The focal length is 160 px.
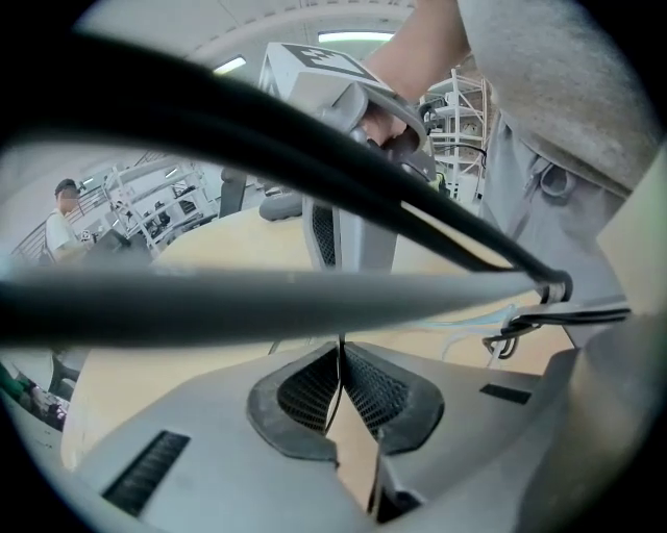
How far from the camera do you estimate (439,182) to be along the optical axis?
203.4 centimetres
